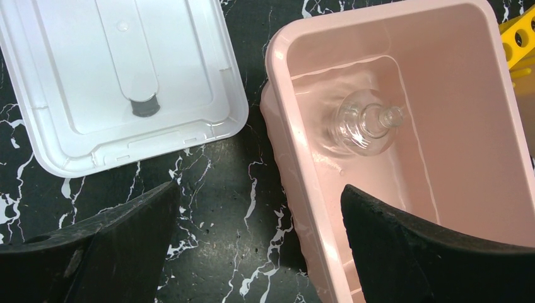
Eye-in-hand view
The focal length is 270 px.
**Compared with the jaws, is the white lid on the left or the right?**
left

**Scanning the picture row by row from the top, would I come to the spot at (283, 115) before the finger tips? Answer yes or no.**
yes

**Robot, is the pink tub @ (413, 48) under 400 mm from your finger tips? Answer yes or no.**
yes

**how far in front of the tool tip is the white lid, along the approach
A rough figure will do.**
184 mm

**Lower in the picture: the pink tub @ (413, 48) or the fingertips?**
the fingertips

